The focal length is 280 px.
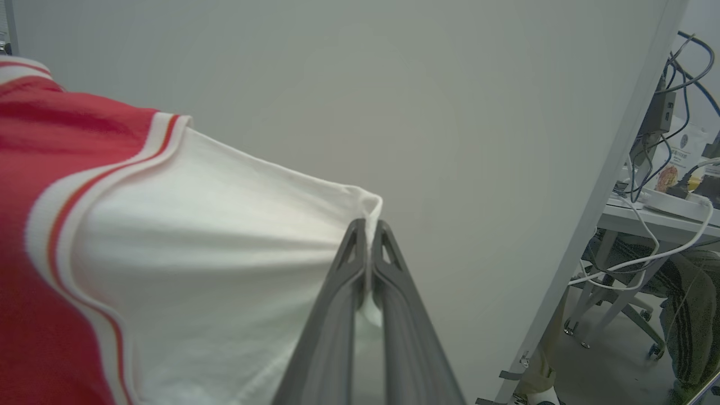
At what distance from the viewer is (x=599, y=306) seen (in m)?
1.338

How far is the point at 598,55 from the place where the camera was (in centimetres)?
38.0

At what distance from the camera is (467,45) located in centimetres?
41.0

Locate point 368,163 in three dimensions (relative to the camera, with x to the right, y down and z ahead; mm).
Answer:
(17, -68, 497)

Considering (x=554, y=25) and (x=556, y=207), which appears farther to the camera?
(x=556, y=207)

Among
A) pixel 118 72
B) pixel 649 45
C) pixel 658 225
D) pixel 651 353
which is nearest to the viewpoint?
pixel 649 45

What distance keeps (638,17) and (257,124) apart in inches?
23.50

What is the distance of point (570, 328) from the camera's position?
4.645ft

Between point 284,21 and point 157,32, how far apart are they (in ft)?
0.736

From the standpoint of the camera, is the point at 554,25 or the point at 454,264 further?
the point at 454,264

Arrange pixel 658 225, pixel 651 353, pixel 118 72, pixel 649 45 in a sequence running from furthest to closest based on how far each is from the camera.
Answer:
1. pixel 651 353
2. pixel 658 225
3. pixel 118 72
4. pixel 649 45

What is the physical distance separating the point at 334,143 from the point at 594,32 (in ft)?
1.368

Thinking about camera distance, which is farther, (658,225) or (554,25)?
(658,225)

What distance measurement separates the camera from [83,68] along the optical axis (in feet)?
1.569

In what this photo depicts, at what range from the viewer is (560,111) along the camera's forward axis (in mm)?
420

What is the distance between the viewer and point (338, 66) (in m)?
0.447

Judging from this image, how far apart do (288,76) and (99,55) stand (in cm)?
35.3

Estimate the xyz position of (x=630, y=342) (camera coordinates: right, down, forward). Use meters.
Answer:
(1.438, 0.750, 1.386)

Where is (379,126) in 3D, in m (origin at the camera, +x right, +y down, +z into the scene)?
(0.035, -0.128, 0.476)

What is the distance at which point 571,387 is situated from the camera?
1087mm

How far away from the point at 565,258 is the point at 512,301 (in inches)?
4.99

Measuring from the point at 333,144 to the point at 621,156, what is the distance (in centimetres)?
45.8

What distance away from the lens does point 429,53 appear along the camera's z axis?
1.388 feet
